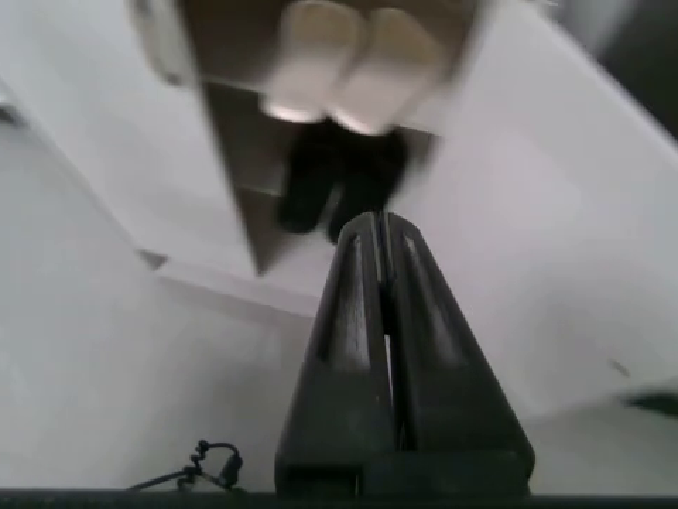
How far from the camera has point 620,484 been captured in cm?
82.6

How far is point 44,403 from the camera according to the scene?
2.972ft

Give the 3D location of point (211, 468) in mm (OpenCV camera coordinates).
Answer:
(-238, 399, 858)

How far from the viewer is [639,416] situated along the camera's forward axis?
0.879 m

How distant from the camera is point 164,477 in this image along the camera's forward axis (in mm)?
837

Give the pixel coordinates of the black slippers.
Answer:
(342, 178)

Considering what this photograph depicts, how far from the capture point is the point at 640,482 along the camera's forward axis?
82.7 cm

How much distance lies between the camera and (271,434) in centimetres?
86.0

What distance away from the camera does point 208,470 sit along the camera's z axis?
0.857 meters

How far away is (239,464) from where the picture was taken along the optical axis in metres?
0.838
